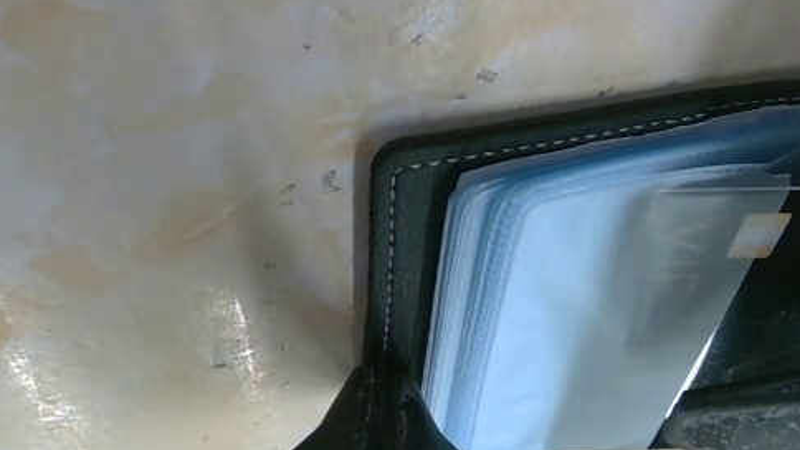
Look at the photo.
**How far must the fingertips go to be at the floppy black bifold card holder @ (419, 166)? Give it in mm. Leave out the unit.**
56

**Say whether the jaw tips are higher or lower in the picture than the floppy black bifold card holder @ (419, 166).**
lower

